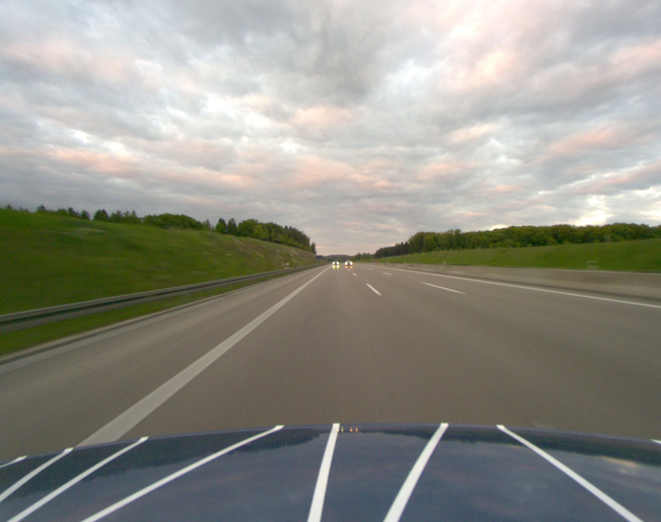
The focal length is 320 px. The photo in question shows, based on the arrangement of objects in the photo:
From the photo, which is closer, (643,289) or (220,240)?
(643,289)

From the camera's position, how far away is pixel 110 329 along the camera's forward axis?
8.23 m

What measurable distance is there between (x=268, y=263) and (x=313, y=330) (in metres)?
38.3

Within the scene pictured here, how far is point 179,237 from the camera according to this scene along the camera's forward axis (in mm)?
28369

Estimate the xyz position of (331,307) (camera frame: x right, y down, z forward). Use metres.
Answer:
(0.04, 1.63, 11.29)

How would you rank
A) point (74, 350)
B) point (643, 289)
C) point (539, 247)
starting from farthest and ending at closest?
1. point (539, 247)
2. point (643, 289)
3. point (74, 350)

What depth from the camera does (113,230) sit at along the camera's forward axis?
19526 millimetres

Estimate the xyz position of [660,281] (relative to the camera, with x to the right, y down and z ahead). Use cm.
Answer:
(1049, 66, 997)

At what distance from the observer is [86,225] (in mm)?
18536

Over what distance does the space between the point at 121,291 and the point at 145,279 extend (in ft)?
9.56

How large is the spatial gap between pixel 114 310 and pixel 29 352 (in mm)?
1864

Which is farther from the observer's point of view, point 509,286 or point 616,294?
point 509,286

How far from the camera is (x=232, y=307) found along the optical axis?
39.4ft

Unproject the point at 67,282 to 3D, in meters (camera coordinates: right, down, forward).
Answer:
(-9.39, 0.78, 11.60)

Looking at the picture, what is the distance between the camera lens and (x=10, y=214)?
14.1 m

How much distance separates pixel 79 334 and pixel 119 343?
69.4 inches

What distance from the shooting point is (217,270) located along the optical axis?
82.5 feet

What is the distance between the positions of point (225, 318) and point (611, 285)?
13.9 meters

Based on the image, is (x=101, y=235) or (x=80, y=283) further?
(x=101, y=235)

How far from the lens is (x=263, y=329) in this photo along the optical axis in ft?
26.1

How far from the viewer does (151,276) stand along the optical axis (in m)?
16.6

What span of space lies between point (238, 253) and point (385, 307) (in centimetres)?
3055

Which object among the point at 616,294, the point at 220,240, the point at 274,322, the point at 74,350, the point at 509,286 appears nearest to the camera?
the point at 74,350
